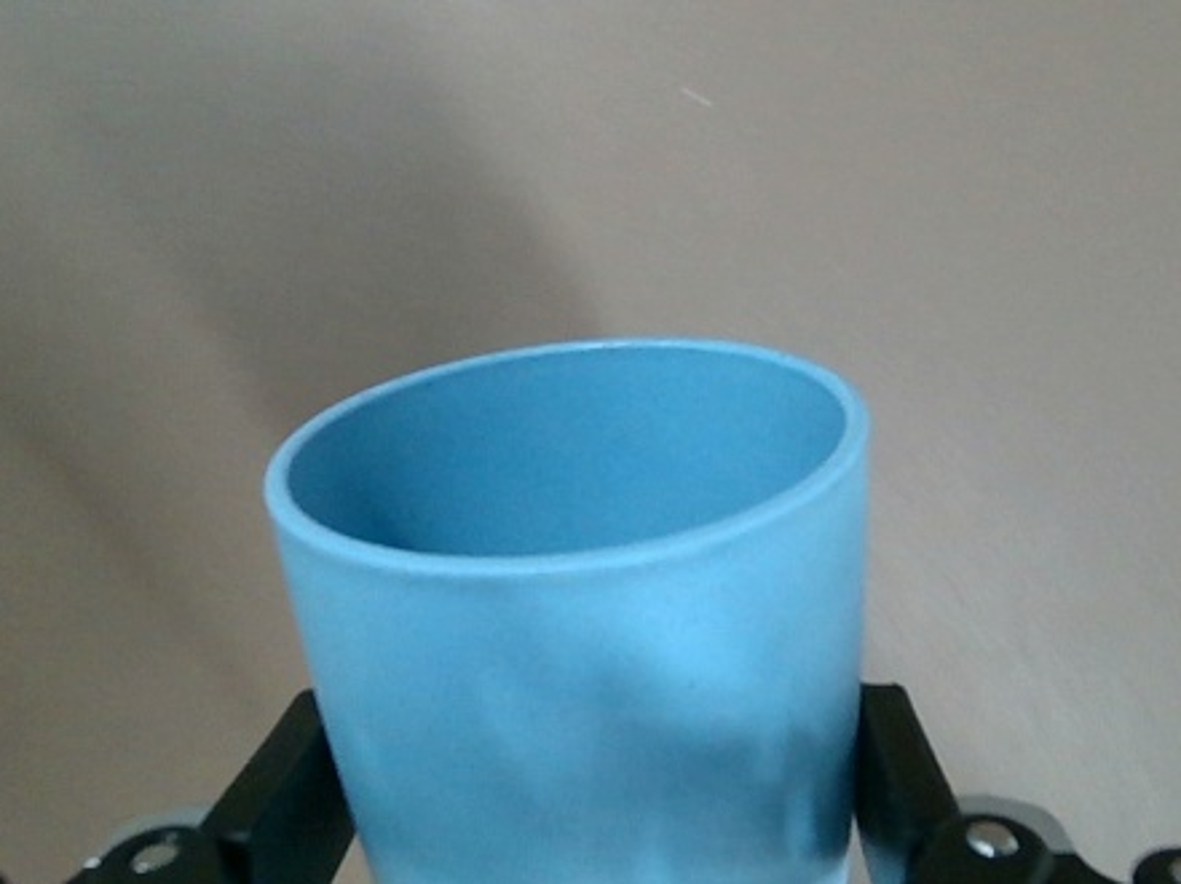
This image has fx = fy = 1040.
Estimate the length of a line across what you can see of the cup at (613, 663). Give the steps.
True size ~ 7.1 cm
Edges: (309, 663), (858, 663)
Size in the image = 858 - 309 = 549 px
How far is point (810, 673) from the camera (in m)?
0.130
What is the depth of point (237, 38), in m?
0.325
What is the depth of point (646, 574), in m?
0.112
